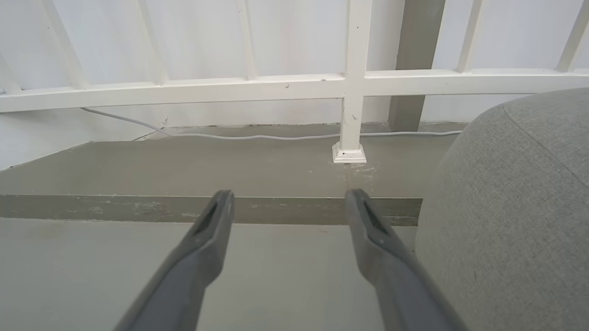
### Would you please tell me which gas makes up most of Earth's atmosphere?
Nitrogen makes up most of Earth's atmosphere.

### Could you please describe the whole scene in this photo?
Two dark gripper fingers reach up from the bottom of the view towards a grey ledge with a white railing above it. A thin pale cable runs along the back of the ledge, in front of a white wall. On the right is a rounded object covered in grey fabric.

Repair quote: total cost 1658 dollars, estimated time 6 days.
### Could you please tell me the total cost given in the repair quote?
The total cost in the repair quote is 1658 dollars.

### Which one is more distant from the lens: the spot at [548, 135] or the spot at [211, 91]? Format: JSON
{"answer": "spot at [211, 91]"}

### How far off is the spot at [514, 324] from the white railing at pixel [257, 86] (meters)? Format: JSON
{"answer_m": 0.515}

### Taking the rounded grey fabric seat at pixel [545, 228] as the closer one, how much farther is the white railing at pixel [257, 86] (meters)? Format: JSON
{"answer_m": 0.383}

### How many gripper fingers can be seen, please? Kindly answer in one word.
Two

